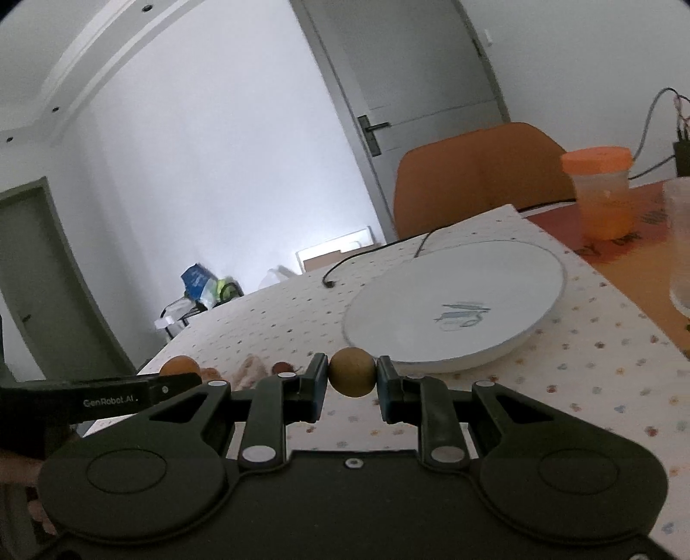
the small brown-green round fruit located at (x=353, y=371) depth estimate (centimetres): 12
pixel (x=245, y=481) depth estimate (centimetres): 5
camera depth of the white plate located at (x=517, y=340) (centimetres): 19
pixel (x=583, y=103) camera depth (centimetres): 74
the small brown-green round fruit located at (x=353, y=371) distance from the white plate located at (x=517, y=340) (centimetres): 12
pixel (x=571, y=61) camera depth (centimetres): 67
